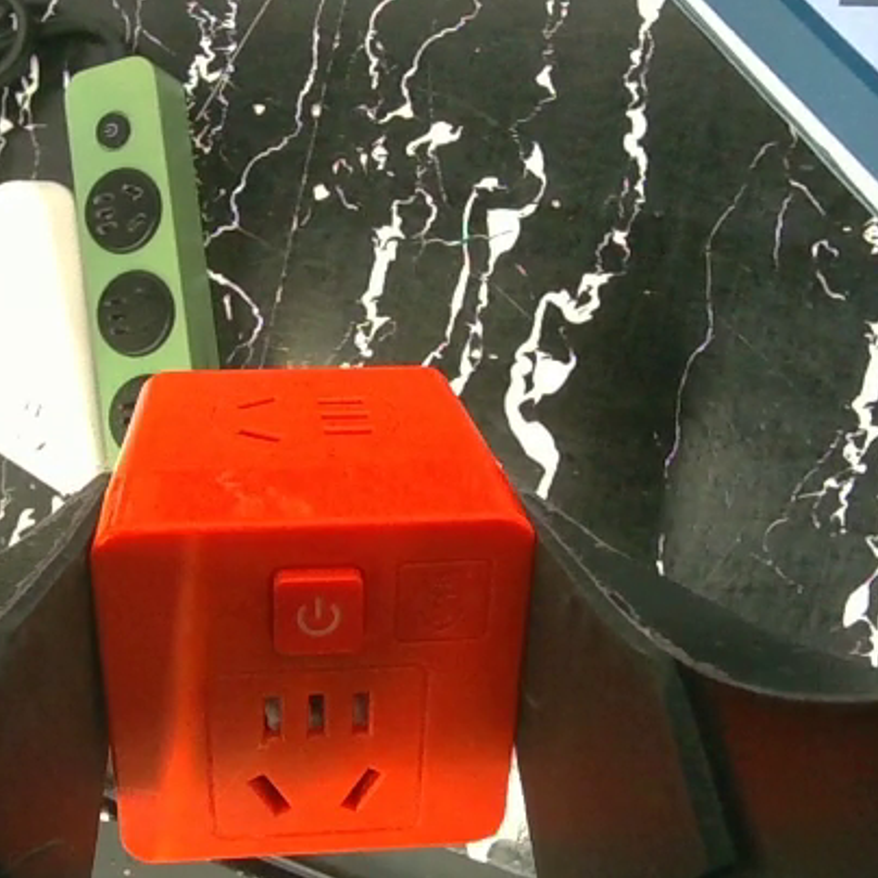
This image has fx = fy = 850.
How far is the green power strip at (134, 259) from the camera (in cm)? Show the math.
True size ≈ 5.1 cm
Endpoints: (84, 265), (203, 251)
Size in the image = √((203 - 84)² + (265 - 251)²) = 120 px
Depth = focal length · true size / size in the image = 850 · 5.1 / 120 = 36.1 cm
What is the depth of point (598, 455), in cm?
33.5
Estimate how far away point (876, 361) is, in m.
0.307
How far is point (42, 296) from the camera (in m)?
0.359
